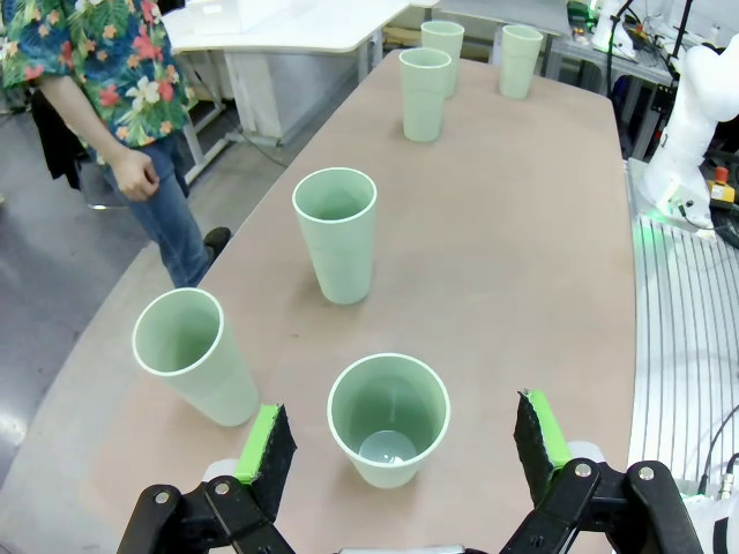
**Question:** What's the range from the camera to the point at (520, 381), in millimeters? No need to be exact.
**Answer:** 467 mm

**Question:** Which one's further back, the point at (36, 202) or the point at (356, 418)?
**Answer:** The point at (36, 202)

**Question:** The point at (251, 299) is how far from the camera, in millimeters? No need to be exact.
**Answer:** 548 mm

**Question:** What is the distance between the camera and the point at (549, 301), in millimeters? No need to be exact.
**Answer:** 533 mm

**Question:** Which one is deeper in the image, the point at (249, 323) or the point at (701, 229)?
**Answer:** The point at (701, 229)

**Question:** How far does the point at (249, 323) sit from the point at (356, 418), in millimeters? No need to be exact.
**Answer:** 225 mm

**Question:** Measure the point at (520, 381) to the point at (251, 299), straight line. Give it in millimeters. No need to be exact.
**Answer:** 360 mm

